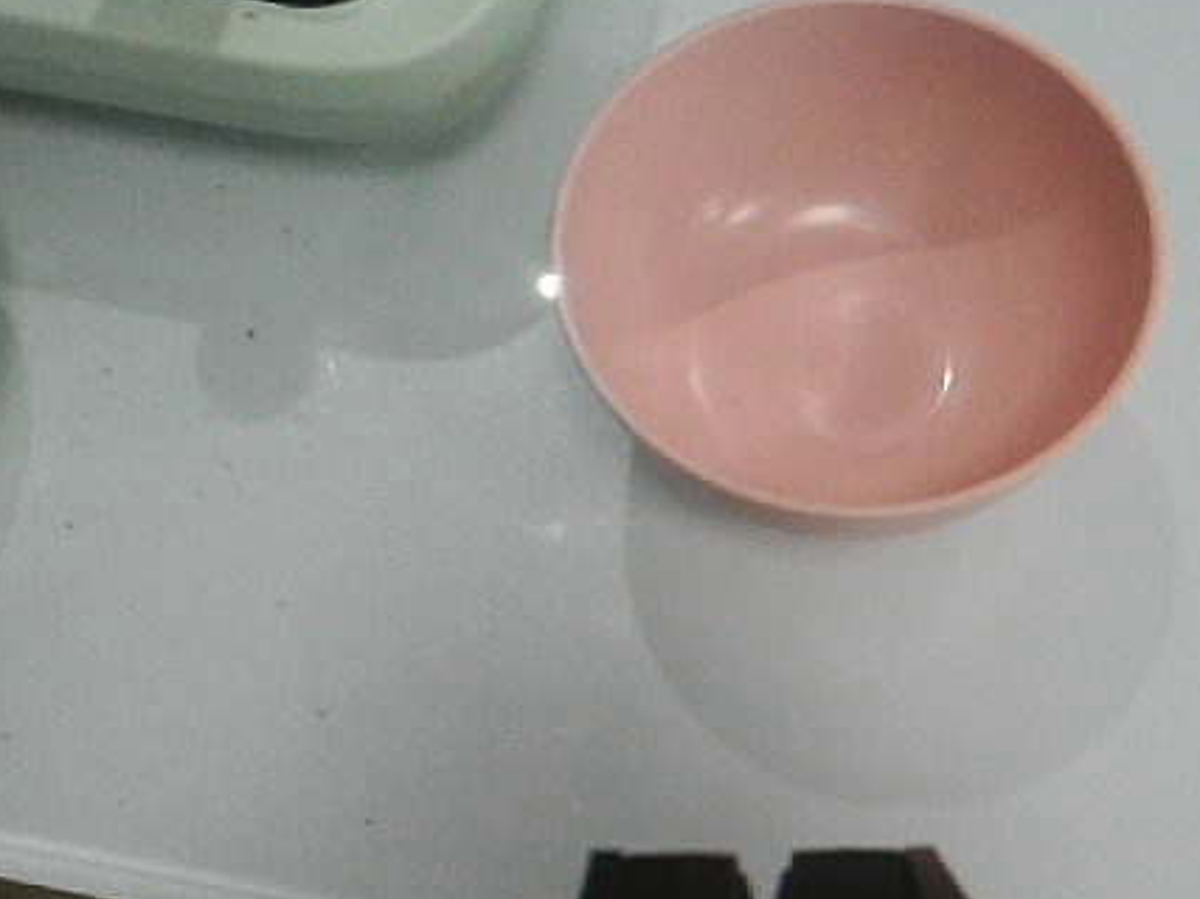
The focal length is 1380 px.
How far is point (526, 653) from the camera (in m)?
0.34
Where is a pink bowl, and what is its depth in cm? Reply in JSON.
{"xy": [855, 248], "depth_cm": 34.6}
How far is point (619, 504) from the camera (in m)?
0.35
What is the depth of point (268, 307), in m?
0.37
